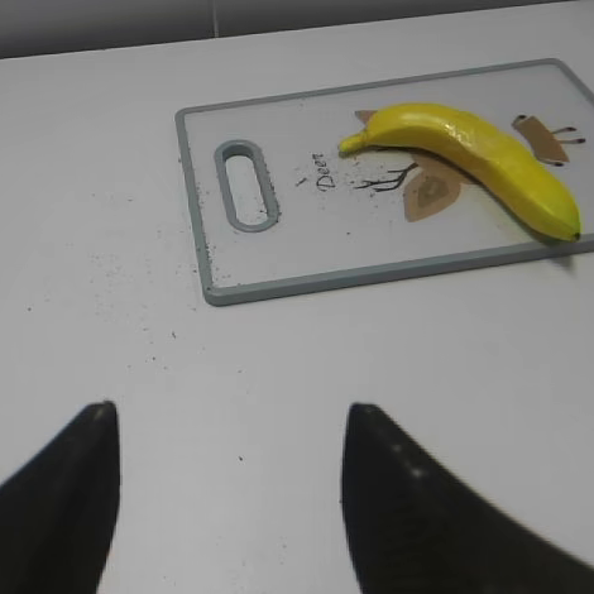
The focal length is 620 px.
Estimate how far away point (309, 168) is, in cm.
50.2
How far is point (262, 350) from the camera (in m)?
0.401
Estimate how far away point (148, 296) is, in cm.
43.4
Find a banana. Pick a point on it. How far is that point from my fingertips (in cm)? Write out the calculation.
Where the fingertips would meet: at (231, 452), depth ≈ 12.0 cm
Banana: at (461, 138), depth ≈ 46.9 cm
Ahead = object depth − fingertip depth = 46.9 − 12.0 = 34.9 cm
Right of the fingertips ≈ 17.9 cm
Down from the fingertips ≈ -14.2 cm
Straight-line distance = √(ahead² + right² + down²) = √(34.9² + 17.9² + (-14.2)²) = 41.7 cm
